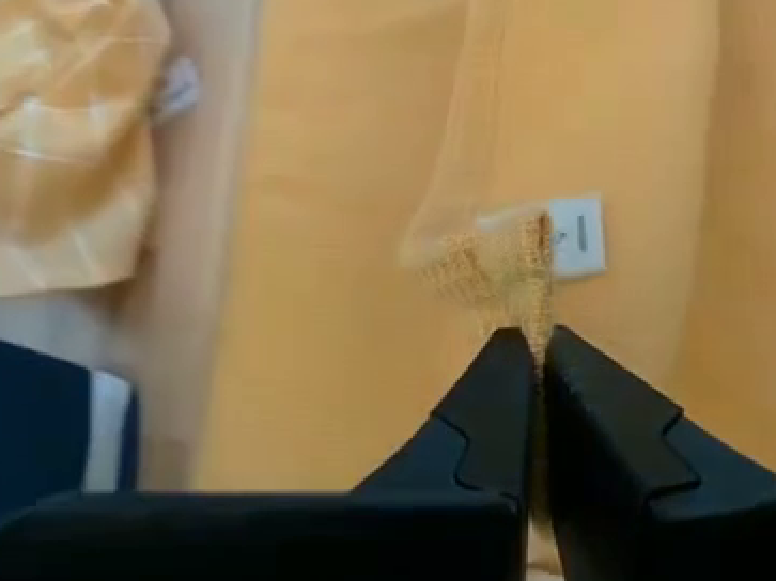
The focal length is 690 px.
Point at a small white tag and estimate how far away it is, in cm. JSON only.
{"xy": [178, 95], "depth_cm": 41.1}
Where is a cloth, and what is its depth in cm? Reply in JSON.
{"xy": [30, 45], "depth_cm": 37.0}
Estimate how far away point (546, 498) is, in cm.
9.5
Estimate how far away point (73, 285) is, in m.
0.347
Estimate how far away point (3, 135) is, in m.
0.328
